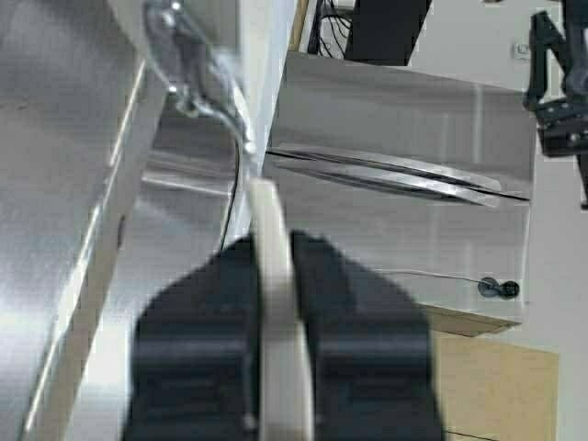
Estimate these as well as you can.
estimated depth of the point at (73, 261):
31 centimeters
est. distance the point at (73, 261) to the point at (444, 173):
142 centimeters
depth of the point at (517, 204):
157 centimeters
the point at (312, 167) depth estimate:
170 centimeters
